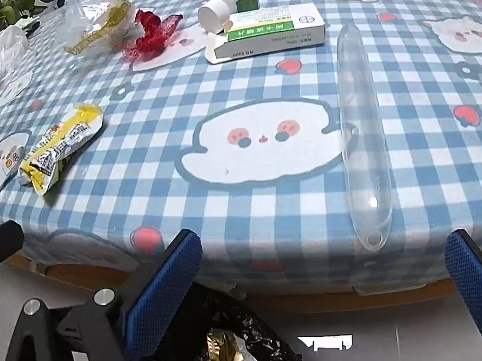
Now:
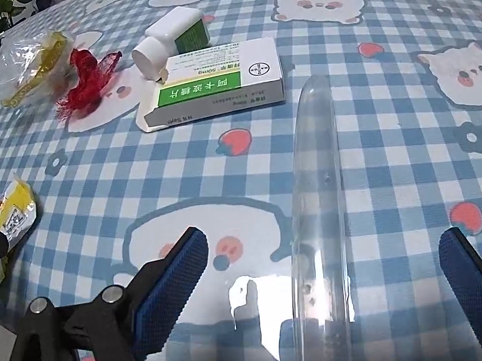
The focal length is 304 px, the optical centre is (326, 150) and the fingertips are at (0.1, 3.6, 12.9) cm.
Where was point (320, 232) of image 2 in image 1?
[359, 116]
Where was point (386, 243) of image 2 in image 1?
[407, 123]
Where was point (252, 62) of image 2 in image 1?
[301, 15]
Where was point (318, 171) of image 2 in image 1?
[354, 82]
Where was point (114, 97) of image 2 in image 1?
[178, 46]
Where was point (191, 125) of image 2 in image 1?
[251, 58]
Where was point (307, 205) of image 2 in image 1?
[348, 100]
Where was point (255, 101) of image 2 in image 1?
[303, 41]
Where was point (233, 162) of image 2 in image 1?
[288, 78]
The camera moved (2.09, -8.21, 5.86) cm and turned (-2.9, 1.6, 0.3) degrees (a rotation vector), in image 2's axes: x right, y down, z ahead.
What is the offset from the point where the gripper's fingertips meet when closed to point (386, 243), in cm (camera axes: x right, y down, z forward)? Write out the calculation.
Same point in image 1: (407, 123)
Lens distortion: small
Corrected for the turn = (407, 123) rotated by (2.9, -1.6, -0.3) degrees = (398, 107)
Disparity in y = 107 − 243 = -136 px
Pixels from centre = 107 − 150 = -43 px
Depth = (focal length × move down − pixels from centre × move ahead) ÷ disparity = (304 × (-8.21) − (-43) × 5.86) ÷ (-136) = (-2495.84 − (-251.98)) ÷ (-136) = -2243.86 ÷ (-136) = 16.5 cm
Right of the camera ≈ 3.4 cm
Down from the camera ≈ 5.3 cm
Offset = (right, down, depth) − fingertips = (3.4, 5.3, 16.5) − (0.1, 3.6, 12.9) = (3.3, 1.7, 3.6) cm
Between the fingers? no
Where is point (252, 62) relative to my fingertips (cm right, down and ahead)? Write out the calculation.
Same point in image 1: (301, 15)
Lens distortion: too large to triangulate
Depth by eye ≈ 21.3 cm
Right of the camera ≈ -5.4 cm
Down from the camera ≈ -6.5 cm
Offset = (right, down, depth) − fingertips = (-5.4, -6.5, 21.3) − (0.1, 3.6, 12.9) = (-5.5, -10.1, 8.4) cm
Between the fingers? no
